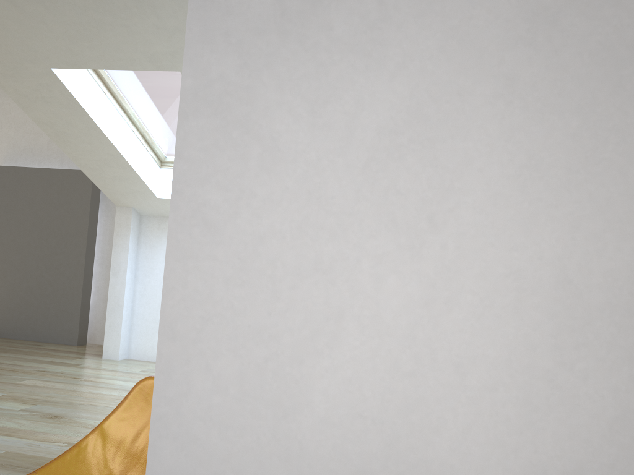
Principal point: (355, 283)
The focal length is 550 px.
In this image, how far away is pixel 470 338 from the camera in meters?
0.26

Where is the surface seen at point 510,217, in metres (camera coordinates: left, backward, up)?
(-0.07, -0.26, 0.03)

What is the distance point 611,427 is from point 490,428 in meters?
0.05

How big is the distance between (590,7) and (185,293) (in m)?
0.24

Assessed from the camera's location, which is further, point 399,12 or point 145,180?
point 145,180

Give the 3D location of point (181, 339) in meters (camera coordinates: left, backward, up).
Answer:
(0.09, -0.28, -0.03)

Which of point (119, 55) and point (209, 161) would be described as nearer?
point (209, 161)

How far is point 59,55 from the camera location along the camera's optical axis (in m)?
4.03

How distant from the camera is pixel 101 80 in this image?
475cm

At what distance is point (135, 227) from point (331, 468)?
21.4 feet

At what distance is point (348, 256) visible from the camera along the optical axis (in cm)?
27

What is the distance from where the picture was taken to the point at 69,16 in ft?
12.0

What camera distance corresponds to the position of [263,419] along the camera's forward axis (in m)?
0.27

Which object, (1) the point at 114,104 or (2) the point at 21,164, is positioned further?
(2) the point at 21,164

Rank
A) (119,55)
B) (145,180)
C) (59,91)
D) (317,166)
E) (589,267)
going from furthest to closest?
(145,180) > (59,91) > (119,55) > (317,166) > (589,267)

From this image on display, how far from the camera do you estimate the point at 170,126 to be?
5301 millimetres

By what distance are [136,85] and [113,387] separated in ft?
8.63

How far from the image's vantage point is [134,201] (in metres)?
6.01

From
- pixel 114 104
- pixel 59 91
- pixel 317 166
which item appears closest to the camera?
pixel 317 166

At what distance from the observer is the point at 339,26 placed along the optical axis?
271 mm

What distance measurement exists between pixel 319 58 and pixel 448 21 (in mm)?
65

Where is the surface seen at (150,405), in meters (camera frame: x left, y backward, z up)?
(0.54, -1.45, -0.32)

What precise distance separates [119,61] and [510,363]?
4462mm
